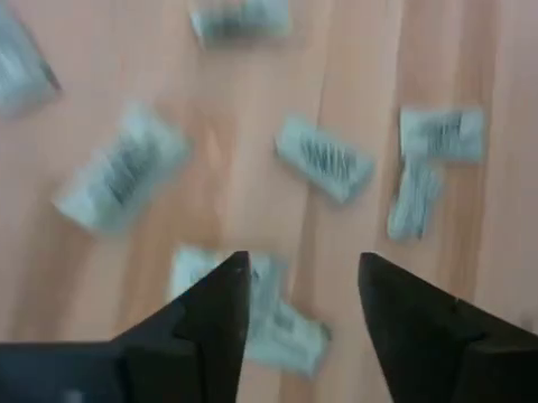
Prompt: If this image had been mistakenly mirrored left-to-right, on which side of the green-white packet located at [111, 189] would the pale green packet located at [339, 168] appear, right or left?
Response: left

Prompt: Which direction, right or left as seen in the image, should the green-white packet located at [111, 189] be nudged to get it closer to the pale green packet located at [339, 168]?
Response: right

